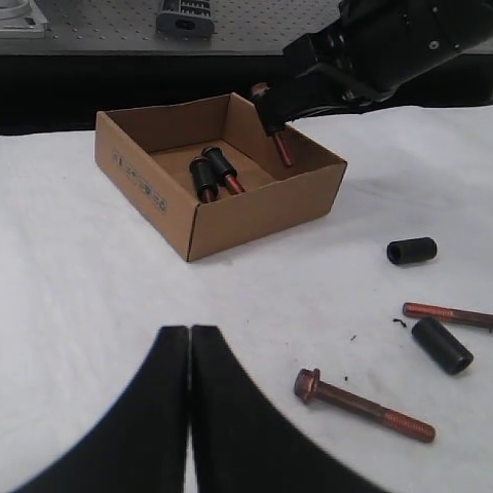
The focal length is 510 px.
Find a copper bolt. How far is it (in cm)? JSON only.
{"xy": [308, 387], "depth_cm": 26.6}
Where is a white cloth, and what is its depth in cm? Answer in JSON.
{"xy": [15, 288], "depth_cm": 30.8}
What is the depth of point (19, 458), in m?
0.23
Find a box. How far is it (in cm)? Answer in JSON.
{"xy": [168, 141], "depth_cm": 46.9}
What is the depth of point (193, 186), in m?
0.43
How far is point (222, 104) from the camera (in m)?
0.48
